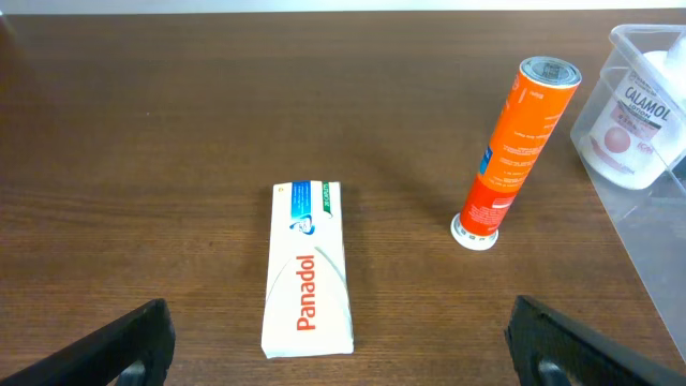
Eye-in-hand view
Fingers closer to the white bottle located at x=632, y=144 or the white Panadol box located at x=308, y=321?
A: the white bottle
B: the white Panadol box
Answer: B
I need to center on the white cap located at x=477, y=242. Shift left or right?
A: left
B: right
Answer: B
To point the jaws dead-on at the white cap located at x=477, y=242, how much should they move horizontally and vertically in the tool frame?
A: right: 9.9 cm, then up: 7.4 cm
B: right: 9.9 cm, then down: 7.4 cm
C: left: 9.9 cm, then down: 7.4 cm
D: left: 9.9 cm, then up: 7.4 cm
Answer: B
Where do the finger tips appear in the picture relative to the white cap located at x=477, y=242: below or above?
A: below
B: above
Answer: A
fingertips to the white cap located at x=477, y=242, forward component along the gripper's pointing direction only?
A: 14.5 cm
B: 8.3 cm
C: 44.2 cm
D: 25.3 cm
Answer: A
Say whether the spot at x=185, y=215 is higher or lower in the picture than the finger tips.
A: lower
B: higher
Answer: B
